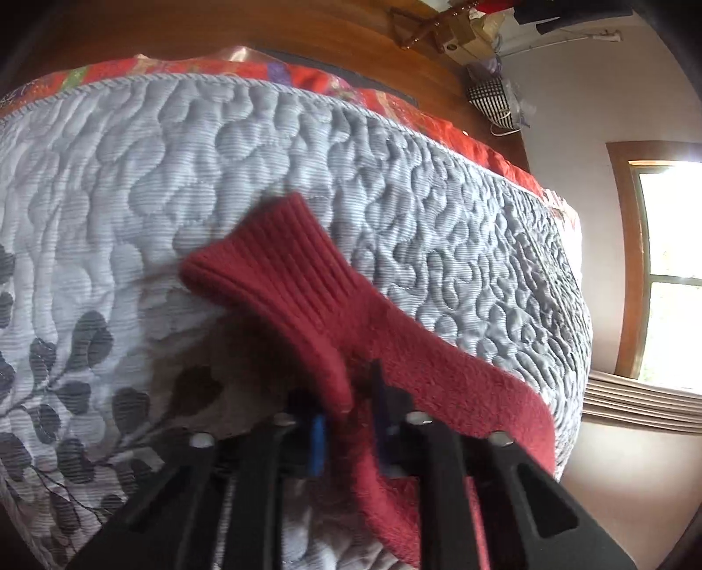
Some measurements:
Q: depth of the grey-white quilt at pixel (220,154)
Tell me briefly.
A: 103 millimeters or so.
Q: Please tell me the depth of pixel (331,283) as seen from the camera. Tell me briefly.
A: About 121 millimeters.
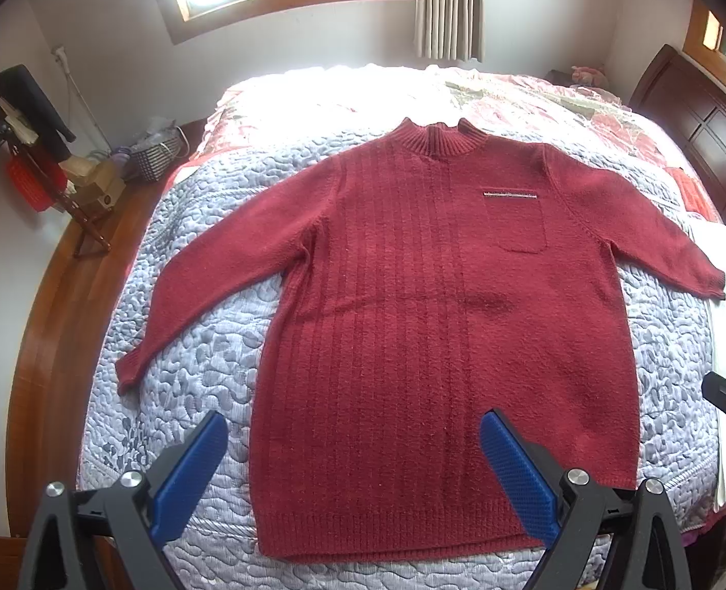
Q: depth of the grey quilted bed cover at pixel (190,361)
Tell me briefly.
A: 332 millimeters or so.
Q: Please tell me the depth of the basket at pixel (151,155) as seen from the camera. Tell me briefly.
A: About 1540 millimeters.
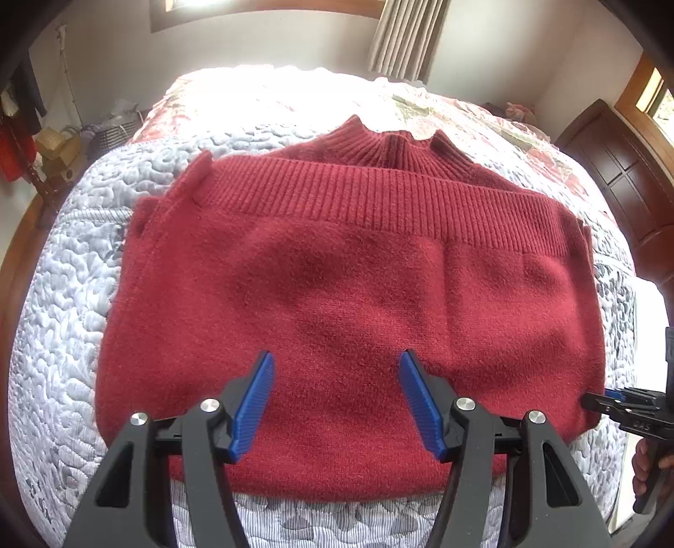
Q: depth of the folded red sweater at pixel (350,295)
Tell me briefly.
A: 180 millimeters or so.
Q: Please tell me the depth of pixel (372,492) as seen from the camera. Tell me briefly.
A: About 133 millimeters.
